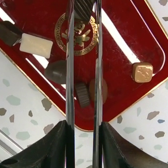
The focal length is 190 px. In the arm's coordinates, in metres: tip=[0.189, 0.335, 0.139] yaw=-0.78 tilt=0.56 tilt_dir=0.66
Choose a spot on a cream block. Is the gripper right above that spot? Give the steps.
Cream block: pixel (36, 45)
Where the gripper would land: (78, 90)
Offset right in the picture ≈ -0.048 m
Offset up in the picture ≈ 0.055 m
Picture right, in the arm's axes = (cos(yaw), sin(yaw)) = (cos(-0.78), sin(-0.78)) = (0.711, -0.703)
Picture up, in the arm's axes = (-sin(yaw), cos(yaw)) = (0.703, 0.711)
Move = offset right × picture right + offset up × picture up = -0.048 × (0.711, -0.703) + 0.055 × (0.703, 0.711) = (0.005, 0.073) m
Target = tip + move = (0.189, 0.335) + (0.005, 0.073) = (0.194, 0.408) m
Distance to move = √(0.005² + 0.073²) = 0.073 m
Lined up (within 0.02 m)? 0.073 ≥ 0.02, so no
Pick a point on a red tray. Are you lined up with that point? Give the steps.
Red tray: pixel (23, 1)
Where the gripper would land: (78, 90)
Offset right in the picture ≈ -0.062 m
Offset up in the picture ≈ 0.106 m
Picture right, in the arm's axes = (cos(yaw), sin(yaw)) = (cos(-0.78), sin(-0.78)) = (0.711, -0.703)
Picture up, in the arm's axes = (-sin(yaw), cos(yaw)) = (0.703, 0.711)
Move = offset right × picture right + offset up × picture up = -0.062 × (0.711, -0.703) + 0.106 × (0.703, 0.711) = (0.030, 0.119) m
Target = tip + move = (0.189, 0.335) + (0.030, 0.119) = (0.219, 0.454) m
Distance to move = √(0.030² + 0.119²) = 0.123 m
Lined up (within 0.02 m)? 0.123 ≥ 0.02, so no
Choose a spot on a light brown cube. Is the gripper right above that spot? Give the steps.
Light brown cube: pixel (142, 71)
Where the gripper would land: (78, 90)
Offset right in the picture ≈ 0.086 m
Offset up in the picture ≈ 0.021 m
Picture right, in the arm's axes = (cos(yaw), sin(yaw)) = (cos(-0.78), sin(-0.78)) = (0.711, -0.703)
Picture up, in the arm's axes = (-sin(yaw), cos(yaw)) = (0.703, 0.711)
Move = offset right × picture right + offset up × picture up = 0.086 × (0.711, -0.703) + 0.021 × (0.703, 0.711) = (0.076, -0.046) m
Target = tip + move = (0.189, 0.335) + (0.076, -0.046) = (0.265, 0.289) m
Distance to move = √(0.076² + (-0.046)²) = 0.089 m
Lined up (within 0.02 m)? 0.089 ≥ 0.02, so no
